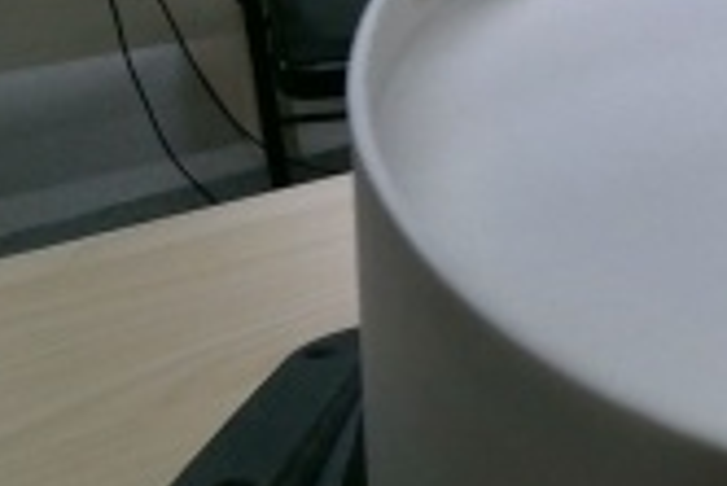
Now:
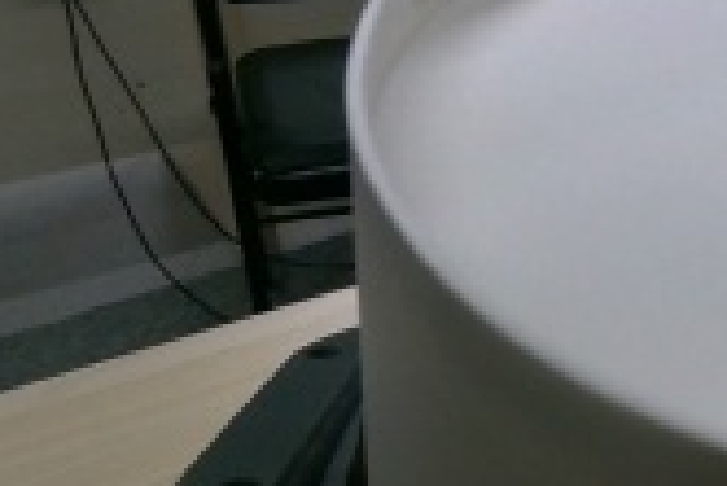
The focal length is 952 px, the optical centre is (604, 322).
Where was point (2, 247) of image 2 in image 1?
[15, 137]
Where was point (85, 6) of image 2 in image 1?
out of view
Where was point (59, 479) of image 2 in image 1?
[89, 346]
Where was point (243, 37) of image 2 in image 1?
out of view
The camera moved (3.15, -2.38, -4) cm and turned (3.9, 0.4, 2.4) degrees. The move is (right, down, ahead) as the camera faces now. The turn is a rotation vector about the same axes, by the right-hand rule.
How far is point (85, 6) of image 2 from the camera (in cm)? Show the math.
In image 1: out of view, so can't triangulate
Estimated depth ≈ 124.5 cm
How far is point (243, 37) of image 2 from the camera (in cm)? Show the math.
In image 1: out of view, so can't triangulate
Estimated depth ≈ 140.4 cm
